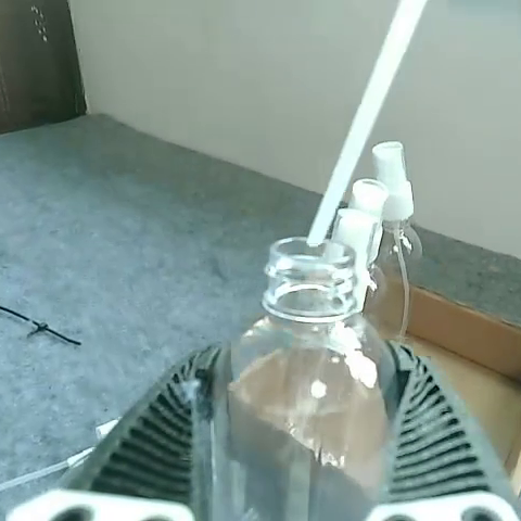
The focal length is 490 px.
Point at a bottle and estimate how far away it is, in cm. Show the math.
Location: (305, 398)
Opposite edges: (214, 378), (395, 382)
Size in pixels = sqrt((395 - 214)^2 + (382 - 378)^2) = 181 px
Physical size ≈ 4.0 cm
Depth = focal length * physical size / size in pixels = 490 * 4.0 / 181 = 10.8 cm
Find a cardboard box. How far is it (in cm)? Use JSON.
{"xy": [500, 366], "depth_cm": 33.4}
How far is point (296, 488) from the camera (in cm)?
10.2
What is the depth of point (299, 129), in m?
0.544
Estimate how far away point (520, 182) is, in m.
0.444
